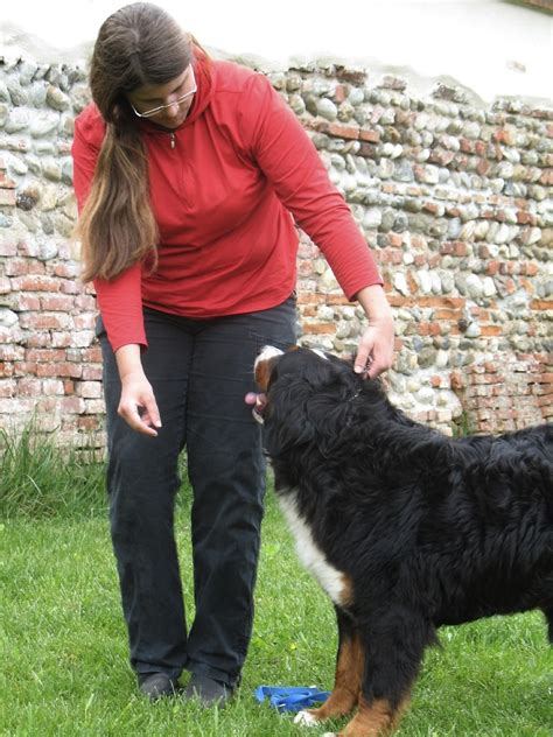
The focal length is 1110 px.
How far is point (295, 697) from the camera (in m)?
3.711
